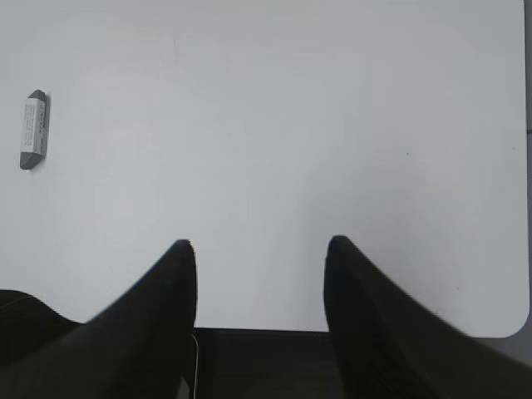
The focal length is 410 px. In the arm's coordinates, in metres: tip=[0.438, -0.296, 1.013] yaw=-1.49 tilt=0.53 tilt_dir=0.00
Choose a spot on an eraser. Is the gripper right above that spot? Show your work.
Eraser: pixel (34, 132)
Going straight down, the gripper lands at: (246, 241)
Error right in the picture: about -0.168 m
Error up in the picture: about 0.089 m
Picture right, in the arm's axes = (cos(yaw), sin(yaw)) = (cos(-1.49), sin(-1.49)) = (0.081, -0.997)
Picture up, in the arm's axes = (-sin(yaw), cos(yaw)) = (0.997, 0.081)
Move = error right * picture right + error up * picture up = -0.168 * (0.081, -0.997) + 0.089 * (0.997, 0.081) = (0.075, 0.175) m
Goal = tip + move = (0.438, -0.296) + (0.075, 0.175) = (0.513, -0.121) m
Length of the move = sqrt(0.075^2 + 0.175^2) = 0.190 m
Lined up (within 0.02 m)? 0.190 >= 0.02, so no
